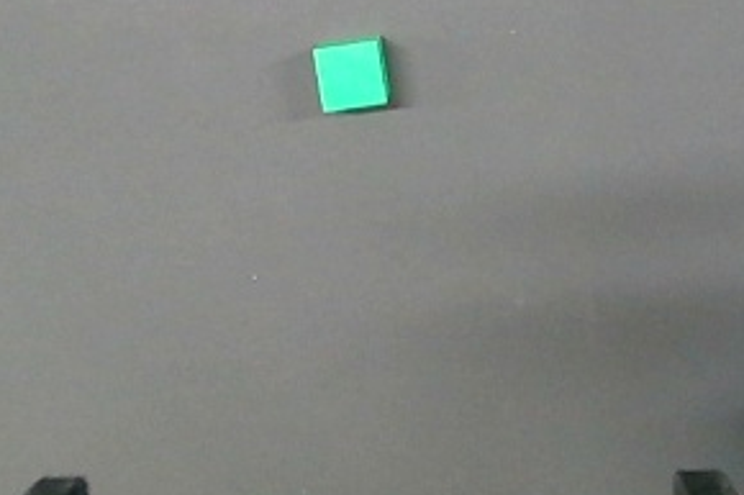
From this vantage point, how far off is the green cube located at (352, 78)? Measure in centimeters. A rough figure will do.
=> Depth: 54 centimeters.
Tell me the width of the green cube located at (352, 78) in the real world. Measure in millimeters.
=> Around 36 millimeters, I'd say.
